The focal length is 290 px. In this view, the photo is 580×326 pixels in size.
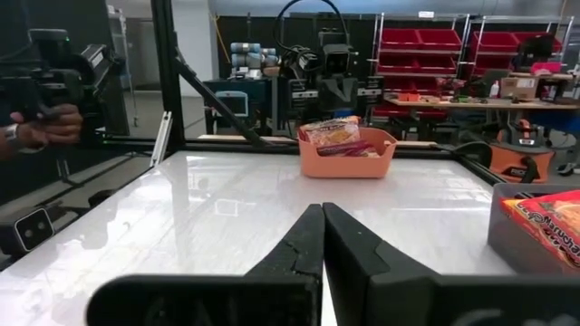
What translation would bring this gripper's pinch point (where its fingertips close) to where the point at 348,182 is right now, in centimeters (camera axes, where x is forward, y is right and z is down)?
(48.1, 10.4, 1.8)

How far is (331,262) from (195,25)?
464.7 cm

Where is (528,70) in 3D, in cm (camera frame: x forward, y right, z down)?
(345.4, 282.0, -111.5)

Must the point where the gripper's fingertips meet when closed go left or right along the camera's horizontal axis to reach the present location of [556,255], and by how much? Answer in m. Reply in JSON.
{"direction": "right", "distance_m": 0.251}

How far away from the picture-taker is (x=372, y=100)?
0.571m

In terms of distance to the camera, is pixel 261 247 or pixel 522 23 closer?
pixel 261 247

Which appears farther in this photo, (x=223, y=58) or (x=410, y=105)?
(x=223, y=58)

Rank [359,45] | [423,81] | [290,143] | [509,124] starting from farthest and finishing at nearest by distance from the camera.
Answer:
[359,45], [423,81], [509,124], [290,143]

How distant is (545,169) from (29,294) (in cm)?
308.8

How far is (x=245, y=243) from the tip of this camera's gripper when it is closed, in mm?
301

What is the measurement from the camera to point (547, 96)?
312.5 cm

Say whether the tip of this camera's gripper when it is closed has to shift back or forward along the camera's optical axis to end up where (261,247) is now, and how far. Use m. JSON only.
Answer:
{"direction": "forward", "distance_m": 0.271}

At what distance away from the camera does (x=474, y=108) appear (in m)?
2.803

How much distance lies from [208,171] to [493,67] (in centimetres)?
422.6

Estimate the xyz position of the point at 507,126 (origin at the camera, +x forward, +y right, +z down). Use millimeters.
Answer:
(2610, 1935, -339)

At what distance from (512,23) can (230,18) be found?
142.16 inches

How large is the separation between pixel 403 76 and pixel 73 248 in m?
3.954

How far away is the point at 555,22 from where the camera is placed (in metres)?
3.614

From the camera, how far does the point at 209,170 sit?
24.97 inches

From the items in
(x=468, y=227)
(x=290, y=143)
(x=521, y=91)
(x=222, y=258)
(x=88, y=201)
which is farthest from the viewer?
(x=521, y=91)

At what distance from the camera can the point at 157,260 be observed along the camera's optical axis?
349 millimetres

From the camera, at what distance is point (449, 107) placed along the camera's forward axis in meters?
2.804

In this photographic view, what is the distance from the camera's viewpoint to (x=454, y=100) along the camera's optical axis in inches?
115.33

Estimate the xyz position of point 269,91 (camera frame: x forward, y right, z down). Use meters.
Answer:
(2.818, -0.206, -0.691)

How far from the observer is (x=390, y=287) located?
0.050 metres

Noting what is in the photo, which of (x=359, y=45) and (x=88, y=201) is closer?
(x=88, y=201)

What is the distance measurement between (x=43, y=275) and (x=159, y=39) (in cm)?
55.0
